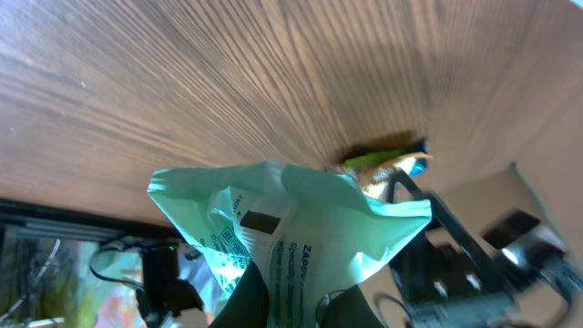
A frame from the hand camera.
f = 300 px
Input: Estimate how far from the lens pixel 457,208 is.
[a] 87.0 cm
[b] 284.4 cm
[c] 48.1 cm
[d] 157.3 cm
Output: a
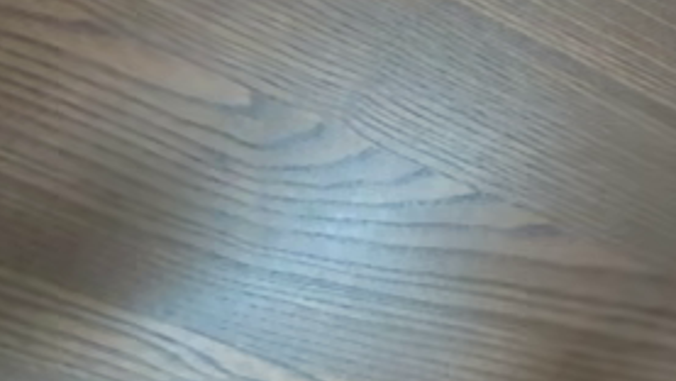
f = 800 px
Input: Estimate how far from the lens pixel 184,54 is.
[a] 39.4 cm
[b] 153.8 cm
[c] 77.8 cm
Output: a
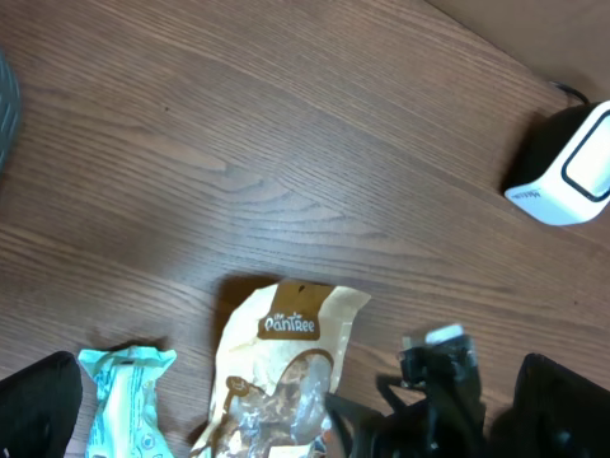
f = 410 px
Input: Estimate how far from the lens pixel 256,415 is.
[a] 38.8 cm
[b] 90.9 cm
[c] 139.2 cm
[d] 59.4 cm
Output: a
